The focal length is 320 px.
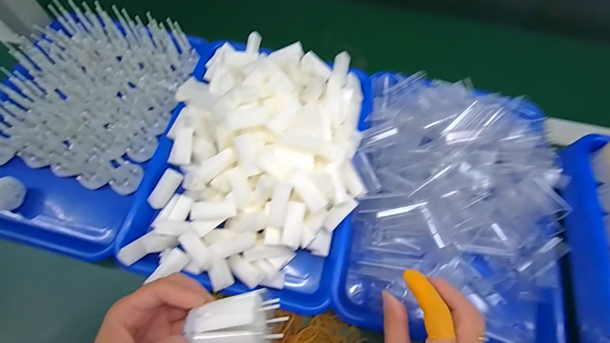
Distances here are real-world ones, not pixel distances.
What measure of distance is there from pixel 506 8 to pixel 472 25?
16.4 centimetres

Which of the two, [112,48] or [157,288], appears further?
[112,48]

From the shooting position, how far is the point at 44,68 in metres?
0.43

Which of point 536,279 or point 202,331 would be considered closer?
point 202,331

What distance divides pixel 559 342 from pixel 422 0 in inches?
75.17

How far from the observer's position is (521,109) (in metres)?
0.44

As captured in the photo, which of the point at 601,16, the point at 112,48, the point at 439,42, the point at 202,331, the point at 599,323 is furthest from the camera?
the point at 439,42

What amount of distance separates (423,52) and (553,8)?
0.63m

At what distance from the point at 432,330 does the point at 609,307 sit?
22.0 cm

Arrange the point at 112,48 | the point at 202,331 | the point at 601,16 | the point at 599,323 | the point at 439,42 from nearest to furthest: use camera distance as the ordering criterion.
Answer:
the point at 202,331 < the point at 599,323 < the point at 112,48 < the point at 601,16 < the point at 439,42

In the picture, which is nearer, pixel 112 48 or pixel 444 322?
pixel 444 322

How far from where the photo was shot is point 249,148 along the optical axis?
343 millimetres

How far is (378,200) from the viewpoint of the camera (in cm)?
37.6

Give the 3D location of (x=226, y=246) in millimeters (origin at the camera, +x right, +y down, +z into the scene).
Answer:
(-81, 77, 330)

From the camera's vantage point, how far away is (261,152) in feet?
1.11

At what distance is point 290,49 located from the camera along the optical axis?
44.5 cm

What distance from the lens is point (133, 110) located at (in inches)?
16.84

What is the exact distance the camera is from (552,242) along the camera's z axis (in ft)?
1.14

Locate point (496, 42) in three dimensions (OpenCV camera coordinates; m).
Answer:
(1.057, -0.713, 1.766)

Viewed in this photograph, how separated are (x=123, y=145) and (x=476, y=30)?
1963 mm

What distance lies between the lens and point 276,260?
13.76 inches

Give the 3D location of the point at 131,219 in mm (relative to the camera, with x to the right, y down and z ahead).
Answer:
(-198, 55, 364)

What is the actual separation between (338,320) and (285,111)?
0.24m
